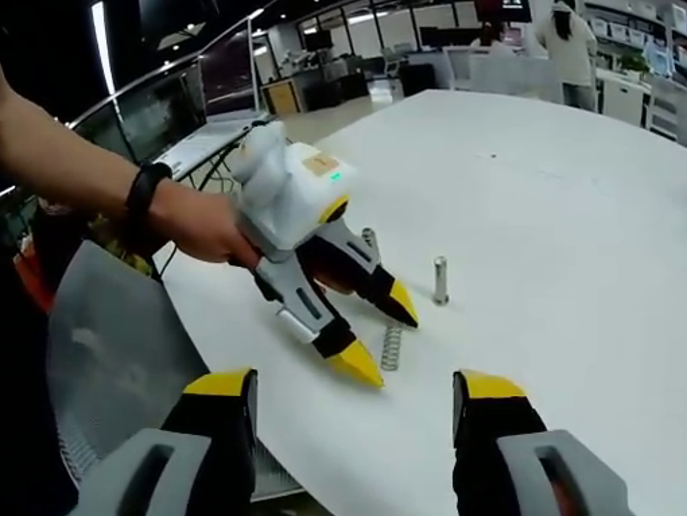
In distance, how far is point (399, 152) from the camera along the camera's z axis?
582 mm

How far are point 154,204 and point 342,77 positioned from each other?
5.370 metres

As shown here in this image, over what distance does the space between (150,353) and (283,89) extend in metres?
5.328

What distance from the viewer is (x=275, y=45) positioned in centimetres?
474.4

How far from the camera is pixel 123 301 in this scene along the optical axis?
326mm

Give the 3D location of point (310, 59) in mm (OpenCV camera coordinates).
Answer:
(-649, -3761, 4468)

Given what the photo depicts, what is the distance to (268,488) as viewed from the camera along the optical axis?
0.166m

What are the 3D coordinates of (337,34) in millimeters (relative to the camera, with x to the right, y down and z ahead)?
(-152, -4626, 4591)

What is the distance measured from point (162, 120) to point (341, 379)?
6.300 meters

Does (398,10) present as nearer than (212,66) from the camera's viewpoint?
No

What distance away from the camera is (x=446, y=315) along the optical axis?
0.270 m

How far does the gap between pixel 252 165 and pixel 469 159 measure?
473 millimetres

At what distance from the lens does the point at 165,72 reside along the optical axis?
4.064m

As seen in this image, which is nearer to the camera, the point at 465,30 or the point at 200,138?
the point at 200,138

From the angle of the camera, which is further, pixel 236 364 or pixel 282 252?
pixel 236 364

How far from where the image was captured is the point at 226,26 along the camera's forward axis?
411.8 cm

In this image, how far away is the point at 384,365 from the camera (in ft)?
0.814
